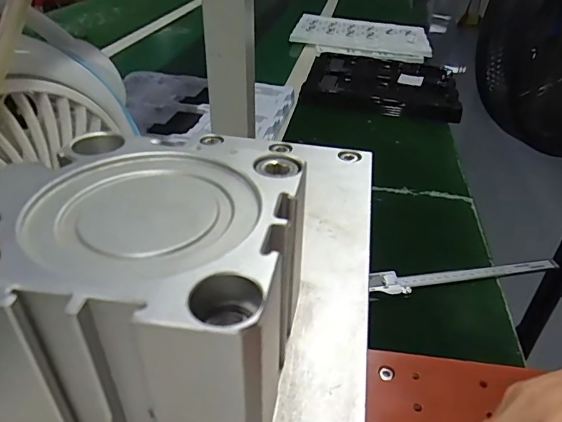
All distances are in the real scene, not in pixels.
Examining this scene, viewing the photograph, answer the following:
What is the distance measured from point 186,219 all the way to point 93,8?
1457 mm

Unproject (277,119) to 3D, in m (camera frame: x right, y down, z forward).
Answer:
(-0.004, -0.151, 0.745)

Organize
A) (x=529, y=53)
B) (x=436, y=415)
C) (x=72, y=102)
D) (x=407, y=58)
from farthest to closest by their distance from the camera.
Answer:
(x=407, y=58)
(x=529, y=53)
(x=72, y=102)
(x=436, y=415)

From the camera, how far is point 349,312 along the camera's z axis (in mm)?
118

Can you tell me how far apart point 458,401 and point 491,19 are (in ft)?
1.78

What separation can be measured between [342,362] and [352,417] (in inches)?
0.53

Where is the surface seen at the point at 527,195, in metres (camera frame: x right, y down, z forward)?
(0.481, -0.031, 0.827)

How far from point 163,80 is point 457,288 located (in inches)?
26.30

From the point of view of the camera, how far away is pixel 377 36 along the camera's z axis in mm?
1255

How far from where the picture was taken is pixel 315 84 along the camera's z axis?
35.60 inches

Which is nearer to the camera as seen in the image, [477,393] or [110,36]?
[477,393]

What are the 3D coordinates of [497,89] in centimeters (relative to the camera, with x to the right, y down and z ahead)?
(30.5, -17.1, 60.0)

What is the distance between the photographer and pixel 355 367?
0.10m

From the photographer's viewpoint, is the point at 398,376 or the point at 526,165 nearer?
the point at 398,376

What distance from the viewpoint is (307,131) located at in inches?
31.01

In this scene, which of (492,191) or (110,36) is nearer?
(492,191)

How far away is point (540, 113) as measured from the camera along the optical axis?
584 millimetres

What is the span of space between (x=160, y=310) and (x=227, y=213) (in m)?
0.03

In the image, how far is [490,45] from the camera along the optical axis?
0.59 metres

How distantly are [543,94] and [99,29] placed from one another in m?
1.15

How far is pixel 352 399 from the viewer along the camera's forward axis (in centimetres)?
9.8

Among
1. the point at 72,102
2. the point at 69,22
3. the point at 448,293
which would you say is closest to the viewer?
the point at 72,102

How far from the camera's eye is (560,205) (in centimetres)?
81.8
